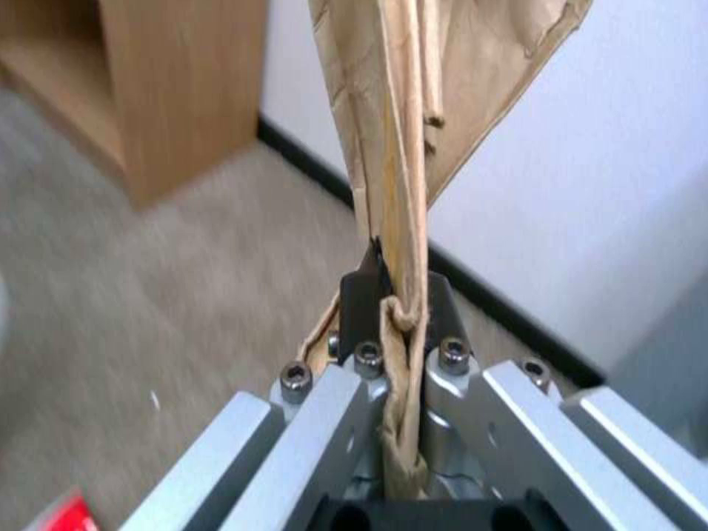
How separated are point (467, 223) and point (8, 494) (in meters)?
0.685

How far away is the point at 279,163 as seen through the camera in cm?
71.6

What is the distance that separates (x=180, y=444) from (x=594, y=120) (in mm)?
644

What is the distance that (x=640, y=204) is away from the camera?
537 millimetres

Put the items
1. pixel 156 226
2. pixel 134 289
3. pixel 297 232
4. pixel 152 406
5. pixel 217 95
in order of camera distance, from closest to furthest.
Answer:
pixel 152 406, pixel 134 289, pixel 156 226, pixel 297 232, pixel 217 95

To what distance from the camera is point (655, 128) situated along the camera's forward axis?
0.494 m

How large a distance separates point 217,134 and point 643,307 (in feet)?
2.615

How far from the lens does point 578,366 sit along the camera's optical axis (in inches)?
26.82

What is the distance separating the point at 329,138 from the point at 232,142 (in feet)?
0.647

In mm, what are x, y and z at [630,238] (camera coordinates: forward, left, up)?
(562, -435, 32)

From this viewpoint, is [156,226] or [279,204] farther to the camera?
[279,204]

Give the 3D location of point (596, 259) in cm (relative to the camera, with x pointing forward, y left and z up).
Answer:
(60.0, -40.7, 0.8)

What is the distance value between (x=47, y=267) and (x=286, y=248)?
0.320m

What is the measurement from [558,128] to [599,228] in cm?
14.3

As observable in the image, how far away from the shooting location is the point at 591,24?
19.08 inches

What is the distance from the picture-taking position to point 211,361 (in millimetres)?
468

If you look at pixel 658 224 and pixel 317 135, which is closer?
pixel 658 224

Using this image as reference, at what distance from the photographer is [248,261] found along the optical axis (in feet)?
1.862

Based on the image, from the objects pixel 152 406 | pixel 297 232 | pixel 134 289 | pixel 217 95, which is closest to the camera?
pixel 152 406

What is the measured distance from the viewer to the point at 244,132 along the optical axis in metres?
0.742

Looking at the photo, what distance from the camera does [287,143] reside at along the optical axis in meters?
0.763

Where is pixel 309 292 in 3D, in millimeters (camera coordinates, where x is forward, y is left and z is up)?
(570, 69, -32)
